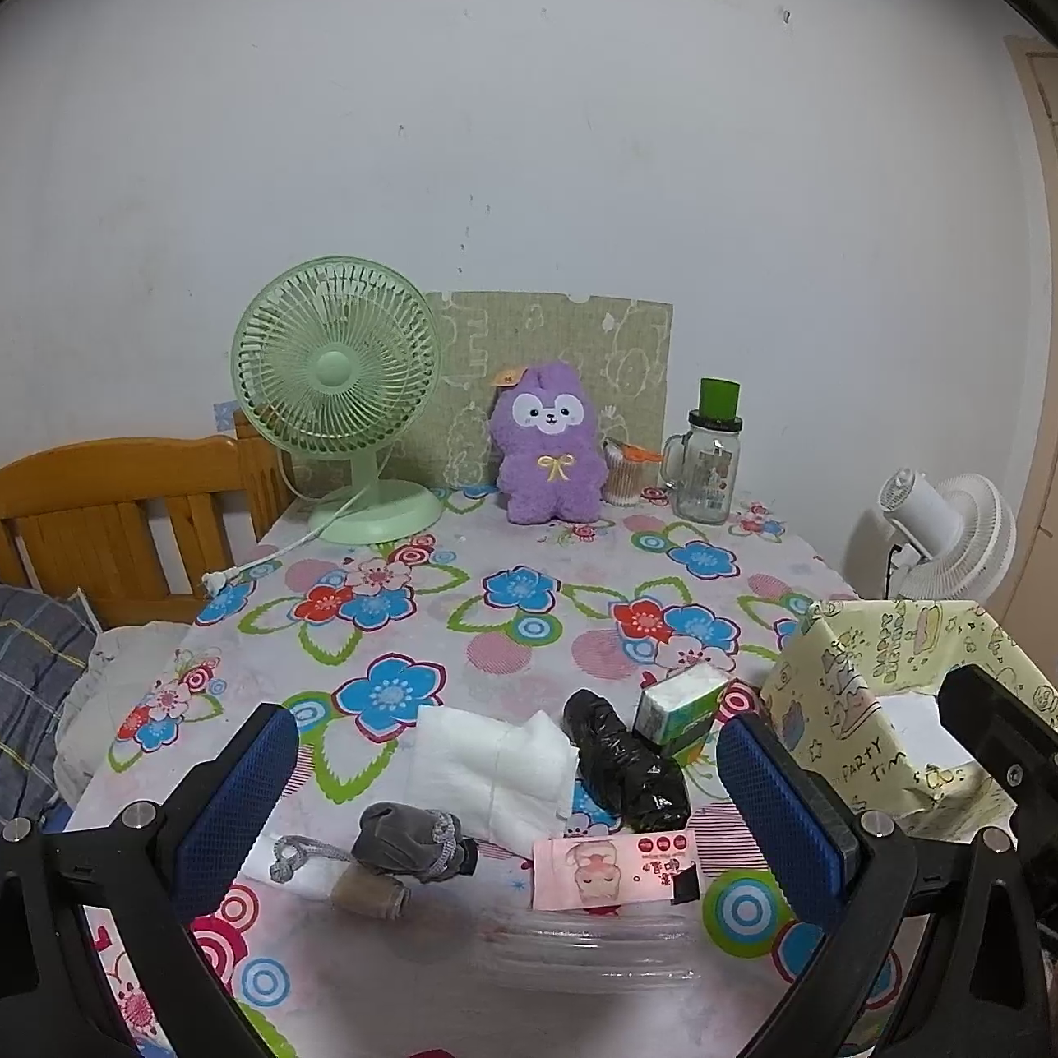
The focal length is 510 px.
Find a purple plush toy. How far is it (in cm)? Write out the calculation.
Pixel: (548, 454)
Opposite edges: (500, 453), (597, 438)
Size in the image = √((597 − 500)² + (453 − 438)²) = 98 px
Physical size ≈ 12.6 cm
Depth = focal length × physical size / size in the image = 510 × 12.6 / 98 = 65.6 cm
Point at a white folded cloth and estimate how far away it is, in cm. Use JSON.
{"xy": [492, 765], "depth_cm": 24.6}
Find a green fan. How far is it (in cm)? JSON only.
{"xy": [344, 392], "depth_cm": 45.8}
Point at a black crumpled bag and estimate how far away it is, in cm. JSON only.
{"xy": [621, 765], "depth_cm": 25.6}
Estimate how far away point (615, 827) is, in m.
0.262
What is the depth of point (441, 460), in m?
0.735
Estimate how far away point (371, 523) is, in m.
0.589
